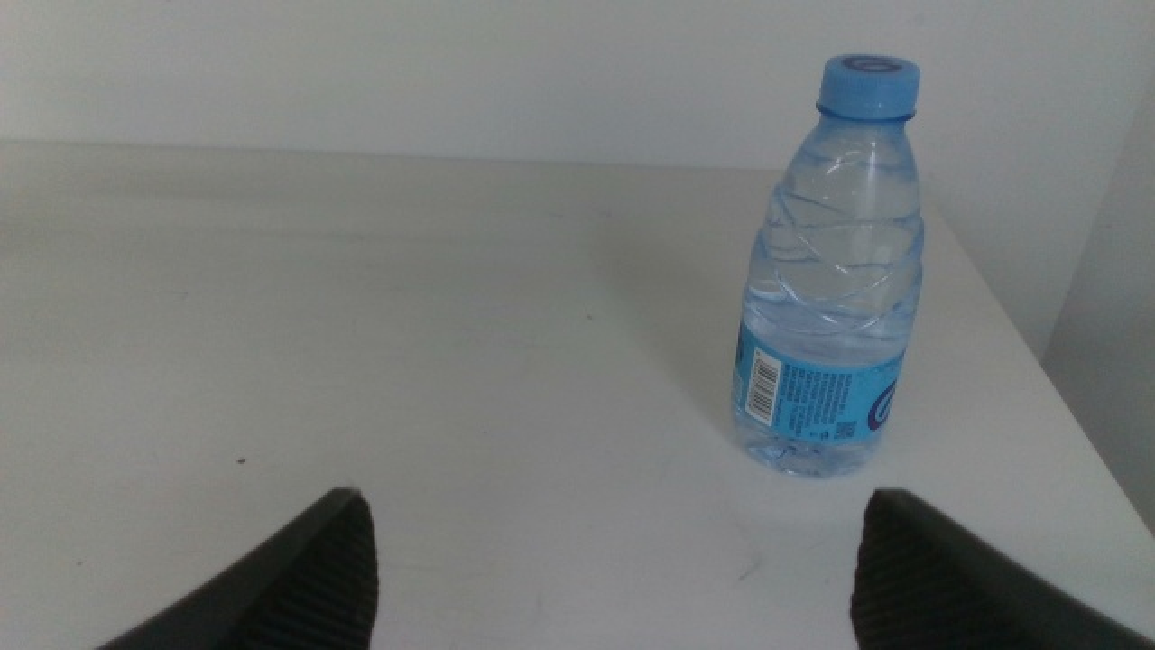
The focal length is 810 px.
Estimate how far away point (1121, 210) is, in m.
0.59
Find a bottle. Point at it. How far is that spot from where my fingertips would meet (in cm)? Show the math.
Where the fingertips would meet: pixel (622, 541), depth ≈ 11.9 cm
Bottle: pixel (836, 255), depth ≈ 29.1 cm
Forward = object depth − fingertip depth = 29.1 − 11.9 = 17.2 cm
Right of the fingertips ≈ 8.6 cm
Down from the fingertips ≈ -5.6 cm
Total distance = √(forward² + right² + down²) = √(17.2² + 8.6² + (-5.6)²) = 20.0 cm
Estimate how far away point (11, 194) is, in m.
0.56
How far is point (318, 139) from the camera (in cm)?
63.6
